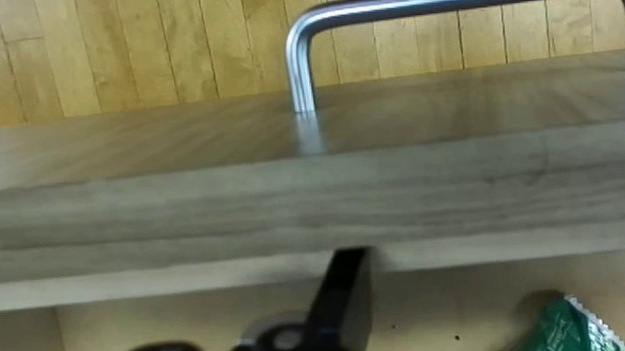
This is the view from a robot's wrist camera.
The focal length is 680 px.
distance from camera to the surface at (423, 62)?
roughly 87.4 cm

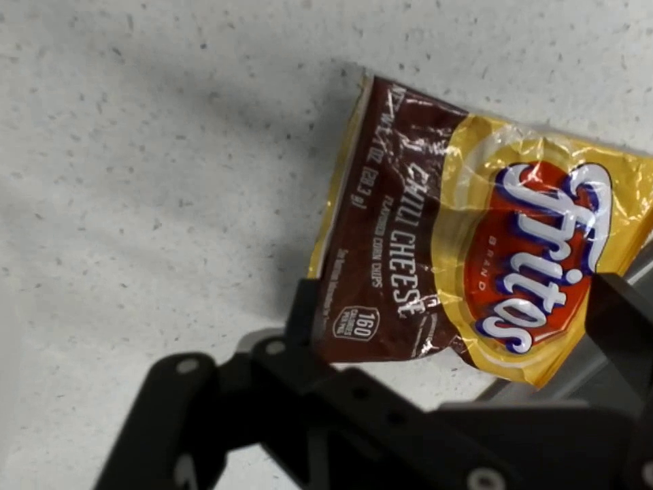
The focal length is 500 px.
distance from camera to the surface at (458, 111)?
roughly 17.4 cm

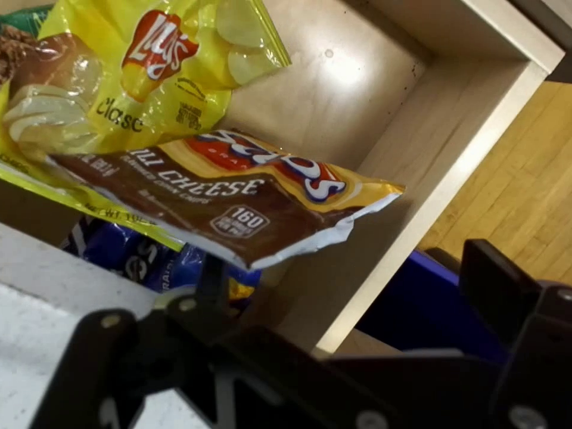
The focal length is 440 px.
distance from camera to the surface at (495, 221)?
roughly 122.0 cm

